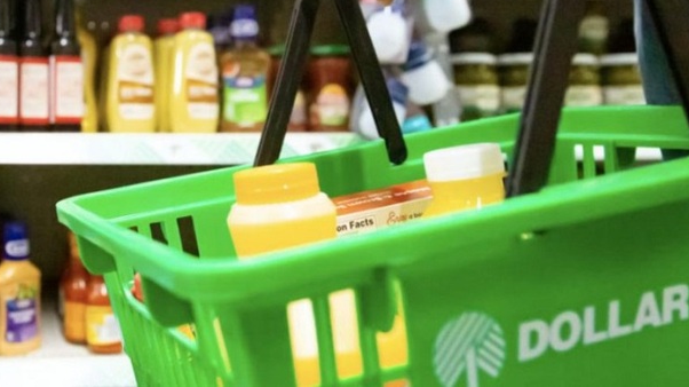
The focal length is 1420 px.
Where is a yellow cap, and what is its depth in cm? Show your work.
Position in the image: (276, 183)
Endpoints: (235, 188), (317, 179)
Size in pixels = √((317 − 235)² + (188 − 179)²) = 82 px
True size ≈ 5.0 cm
Depth = focal length × true size / size in pixels = 1420 × 5.0 / 82 = 86.6 cm
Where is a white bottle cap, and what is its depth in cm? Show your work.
Position in the image: (464, 163)
Endpoints: (425, 167), (504, 158)
Size in pixels = √((504 − 425)² + (167 − 158)²) = 80 px
True size ≈ 5.2 cm
Depth = focal length × true size / size in pixels = 1420 × 5.2 / 80 = 92.3 cm
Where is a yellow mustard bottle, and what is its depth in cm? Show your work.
Position in the image: (16, 294)
Endpoints: (15, 221), (17, 354)
Size in pixels = √((17 − 15)² + (354 − 221)²) = 133 px
True size ≈ 20.1 cm
Depth = focal length × true size / size in pixels = 1420 × 20.1 / 133 = 214.6 cm
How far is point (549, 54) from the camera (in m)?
0.780
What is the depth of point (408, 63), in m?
2.128
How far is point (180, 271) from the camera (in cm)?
70.7
